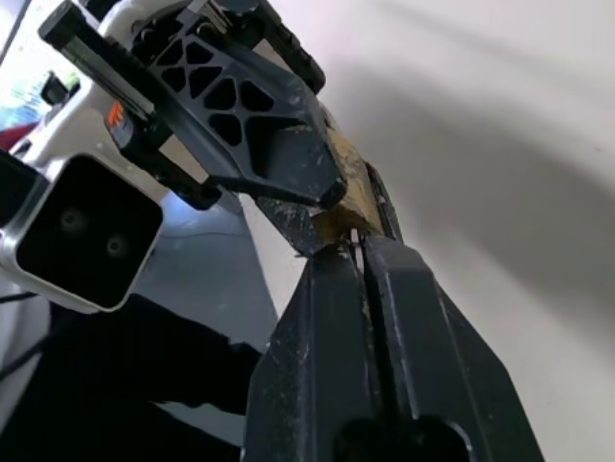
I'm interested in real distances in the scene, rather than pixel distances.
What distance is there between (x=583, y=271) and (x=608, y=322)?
0.72 inches

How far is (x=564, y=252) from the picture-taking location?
0.577 ft

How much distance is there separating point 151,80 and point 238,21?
0.096 ft

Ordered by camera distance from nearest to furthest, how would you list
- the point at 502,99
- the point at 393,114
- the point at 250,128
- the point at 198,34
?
1. the point at 250,128
2. the point at 198,34
3. the point at 502,99
4. the point at 393,114

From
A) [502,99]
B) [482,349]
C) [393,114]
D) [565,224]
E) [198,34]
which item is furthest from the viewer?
[393,114]

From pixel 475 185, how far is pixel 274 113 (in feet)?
0.442

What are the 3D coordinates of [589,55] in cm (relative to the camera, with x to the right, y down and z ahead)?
(10.3, -6.4, 19.2)

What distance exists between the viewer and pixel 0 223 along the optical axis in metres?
0.157

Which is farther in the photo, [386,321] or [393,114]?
[393,114]

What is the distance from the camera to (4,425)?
0.618 meters

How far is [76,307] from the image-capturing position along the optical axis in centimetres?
17.3

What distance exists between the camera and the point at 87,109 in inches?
6.45

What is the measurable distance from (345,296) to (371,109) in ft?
0.778

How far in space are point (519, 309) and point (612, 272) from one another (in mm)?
32

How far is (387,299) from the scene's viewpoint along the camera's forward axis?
0.072 metres

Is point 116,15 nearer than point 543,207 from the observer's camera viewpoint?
Yes

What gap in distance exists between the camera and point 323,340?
6.6 cm

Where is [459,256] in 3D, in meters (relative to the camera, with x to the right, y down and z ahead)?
(0.059, 0.010, 0.209)

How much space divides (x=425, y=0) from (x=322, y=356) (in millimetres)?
275

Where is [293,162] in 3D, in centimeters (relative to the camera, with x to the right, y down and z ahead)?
(-0.2, -1.3, 10.0)

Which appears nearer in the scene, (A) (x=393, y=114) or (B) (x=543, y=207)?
(B) (x=543, y=207)

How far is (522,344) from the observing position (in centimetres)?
17.6

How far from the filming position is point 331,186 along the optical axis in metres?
0.093
